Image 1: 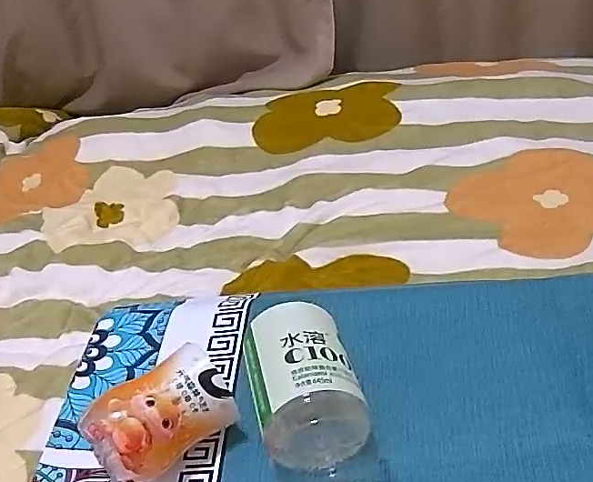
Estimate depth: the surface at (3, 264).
approx. 1020 mm
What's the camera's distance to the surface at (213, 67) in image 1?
approx. 1508 mm
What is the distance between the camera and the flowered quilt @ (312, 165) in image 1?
approx. 1092 mm
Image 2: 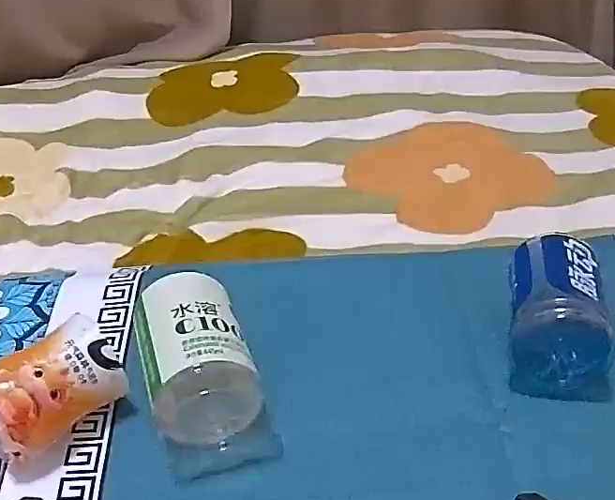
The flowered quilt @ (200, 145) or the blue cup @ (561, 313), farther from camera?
the flowered quilt
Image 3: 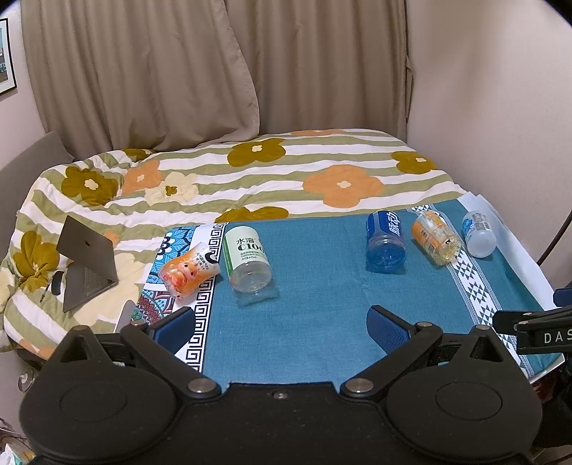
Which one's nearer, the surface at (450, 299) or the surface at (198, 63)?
the surface at (450, 299)
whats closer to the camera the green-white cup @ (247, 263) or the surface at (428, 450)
the surface at (428, 450)
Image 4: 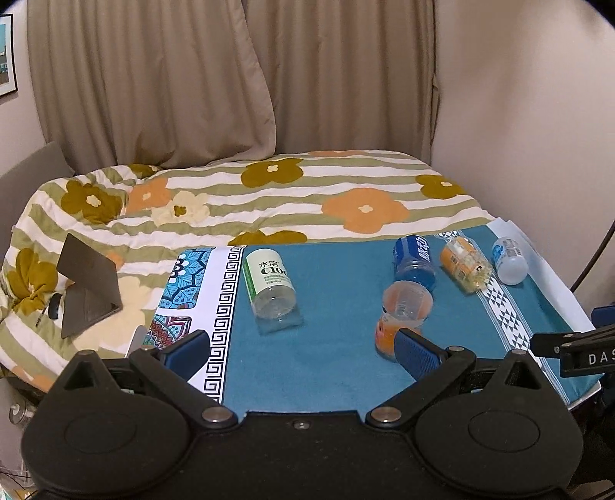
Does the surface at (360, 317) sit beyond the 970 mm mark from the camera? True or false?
false
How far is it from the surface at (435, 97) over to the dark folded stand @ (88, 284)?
approx. 1689 mm
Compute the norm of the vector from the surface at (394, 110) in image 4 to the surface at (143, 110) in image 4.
approx. 1368 mm
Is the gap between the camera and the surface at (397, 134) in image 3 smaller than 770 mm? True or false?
false
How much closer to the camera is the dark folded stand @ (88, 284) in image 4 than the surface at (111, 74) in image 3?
425 mm
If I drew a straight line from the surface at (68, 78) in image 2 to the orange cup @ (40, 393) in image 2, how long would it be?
approx. 1125 mm
